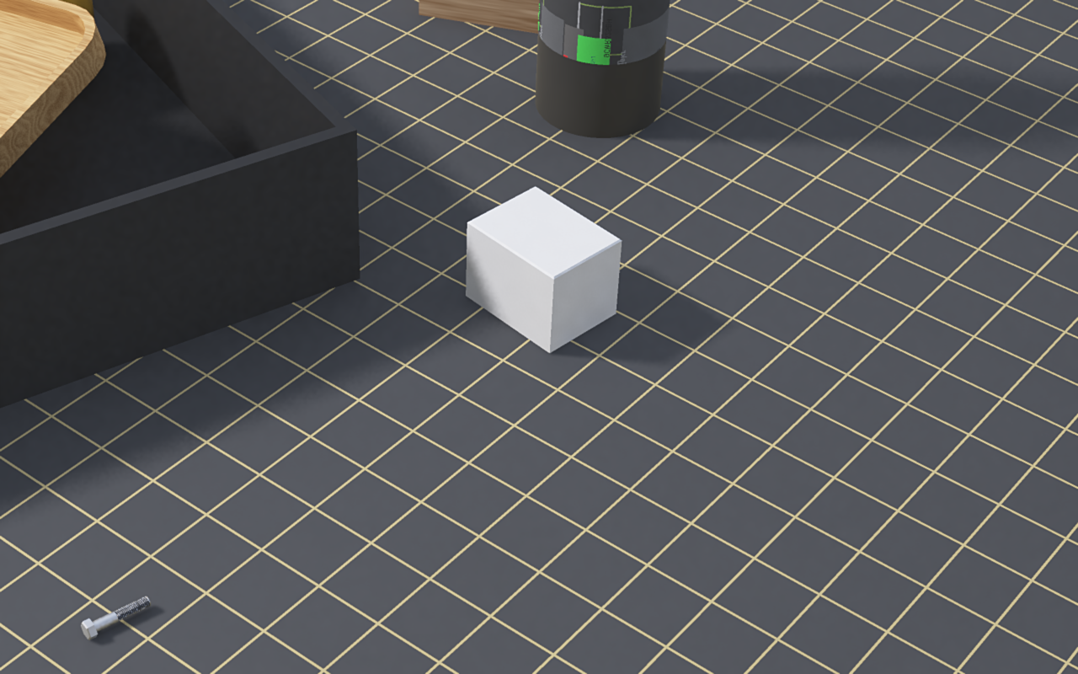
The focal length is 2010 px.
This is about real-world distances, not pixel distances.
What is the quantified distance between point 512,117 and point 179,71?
0.513ft

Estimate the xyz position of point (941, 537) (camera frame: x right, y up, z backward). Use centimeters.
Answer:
(14.9, -7.4, -74.4)

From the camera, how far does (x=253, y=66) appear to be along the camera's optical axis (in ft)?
2.808

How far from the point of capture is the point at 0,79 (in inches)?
33.51

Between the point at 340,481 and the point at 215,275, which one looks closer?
the point at 340,481

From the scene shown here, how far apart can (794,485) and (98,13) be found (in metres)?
0.454

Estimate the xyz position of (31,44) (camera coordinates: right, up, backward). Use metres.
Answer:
(-0.218, 0.126, -0.864)

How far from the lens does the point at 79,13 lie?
854 mm

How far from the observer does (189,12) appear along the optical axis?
899mm

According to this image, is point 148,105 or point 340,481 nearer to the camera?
point 340,481

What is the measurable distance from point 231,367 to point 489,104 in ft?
0.728

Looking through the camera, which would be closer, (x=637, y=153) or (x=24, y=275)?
(x=24, y=275)

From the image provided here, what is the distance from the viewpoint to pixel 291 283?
830 mm

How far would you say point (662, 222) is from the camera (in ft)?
2.920

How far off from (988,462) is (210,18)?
0.383 meters

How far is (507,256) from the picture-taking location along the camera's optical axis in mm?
809

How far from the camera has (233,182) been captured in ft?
2.565

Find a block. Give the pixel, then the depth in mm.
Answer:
(542, 269), 796 mm
